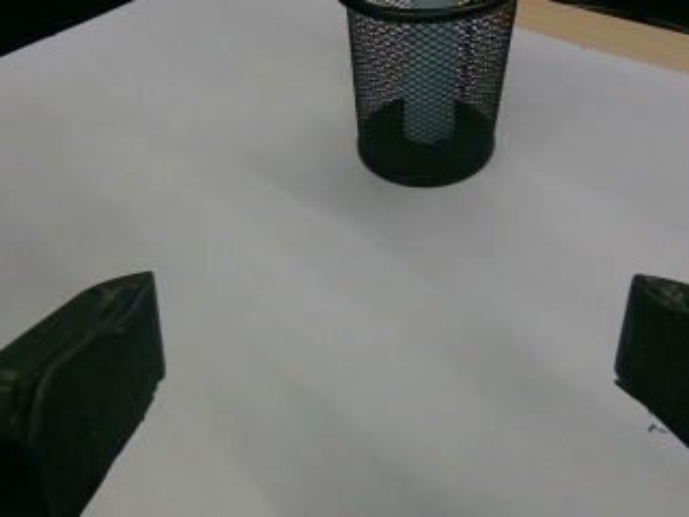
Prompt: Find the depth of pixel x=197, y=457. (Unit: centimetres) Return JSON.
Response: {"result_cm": 18.4}

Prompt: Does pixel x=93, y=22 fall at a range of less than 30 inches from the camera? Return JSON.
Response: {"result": true}

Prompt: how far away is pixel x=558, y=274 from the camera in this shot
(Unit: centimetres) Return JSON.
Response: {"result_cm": 21.9}

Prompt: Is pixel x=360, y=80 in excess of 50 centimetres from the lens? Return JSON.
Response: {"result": false}

